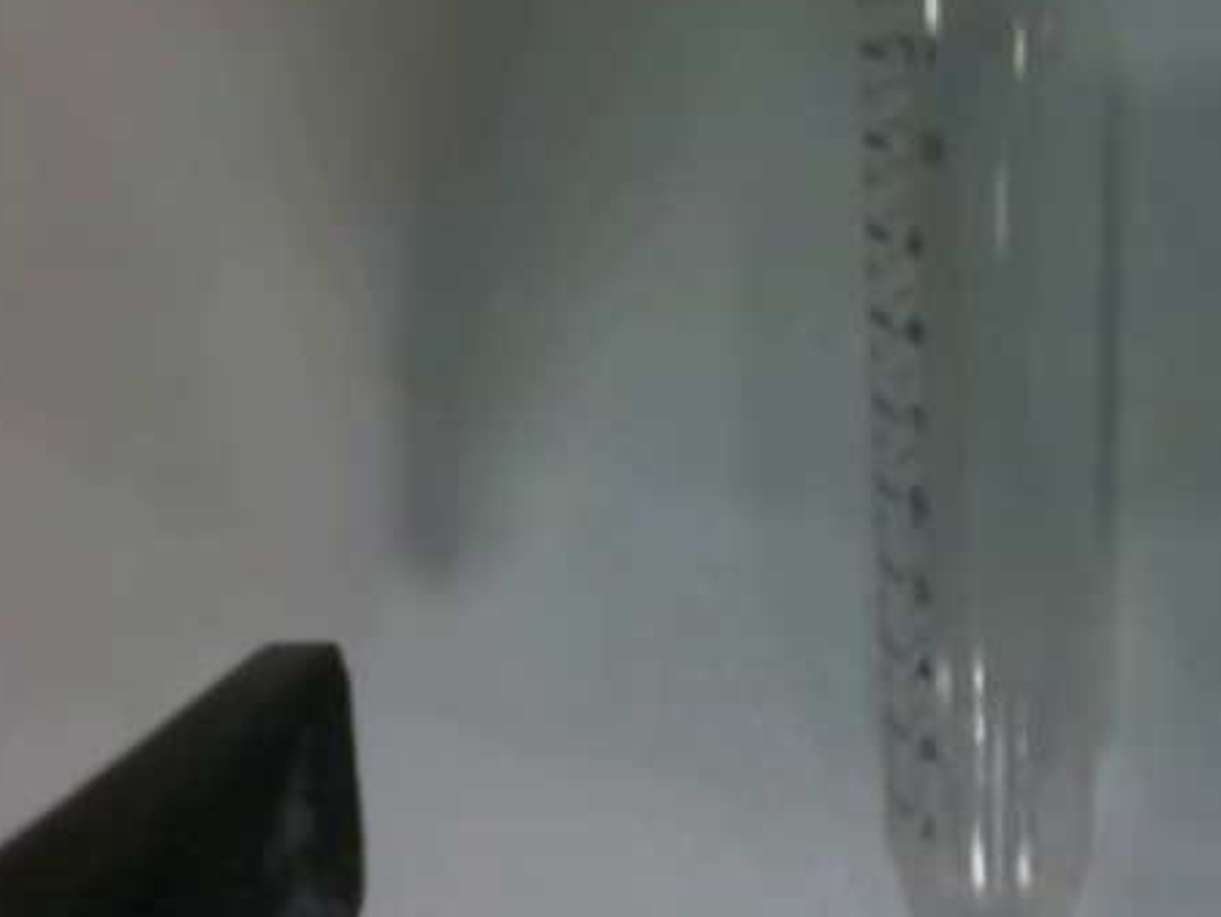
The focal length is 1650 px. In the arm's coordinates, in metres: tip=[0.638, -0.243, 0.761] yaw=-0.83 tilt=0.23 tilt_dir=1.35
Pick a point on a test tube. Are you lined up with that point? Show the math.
Test tube: pixel (978, 364)
Where the gripper would land: (856, 682)
Error right in the picture ≈ 0.009 m
Error up in the picture ≈ 0.026 m
Picture right, in the arm's axes = (cos(yaw), sin(yaw)) = (cos(-0.83), sin(-0.83)) = (0.675, -0.738)
Picture up, in the arm's axes = (-sin(yaw), cos(yaw)) = (0.738, 0.675)
Move = error right × picture right + error up × picture up = 0.009 × (0.675, -0.738) + 0.026 × (0.738, 0.675) = (0.025, 0.011) m
Target = tip + move = (0.638, -0.243) + (0.025, 0.011) = (0.663, -0.232) m
Length of the move = √(0.025² + 0.011²) = 0.027 m
Lined up (within 0.02 m)? 0.027 ≥ 0.02, so no
